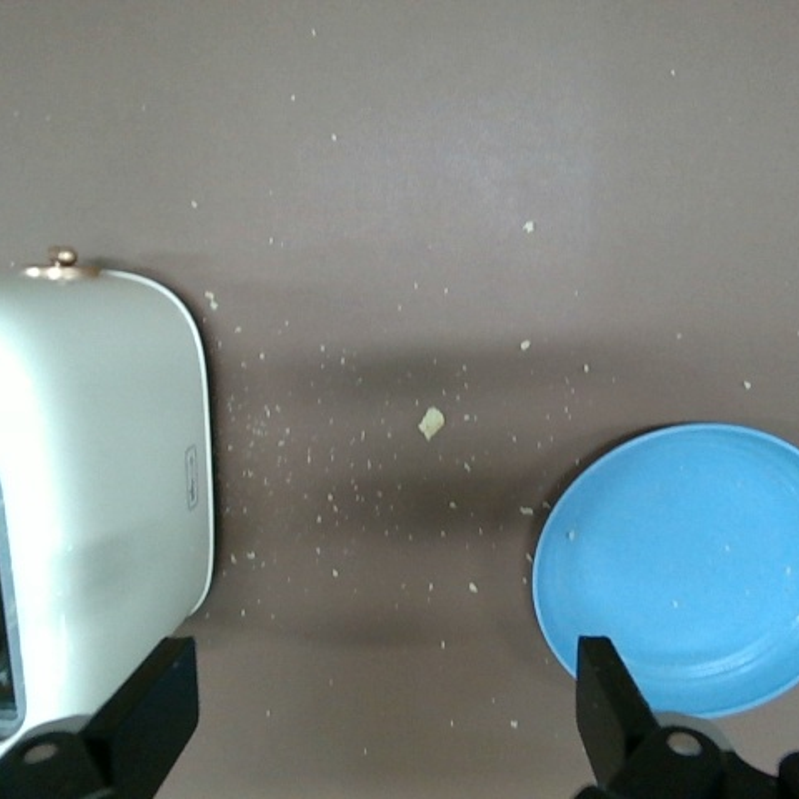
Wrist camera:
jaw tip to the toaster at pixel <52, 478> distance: 17.6 cm
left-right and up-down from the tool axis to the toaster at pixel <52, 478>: left by 14.4 cm; up by 2.4 cm
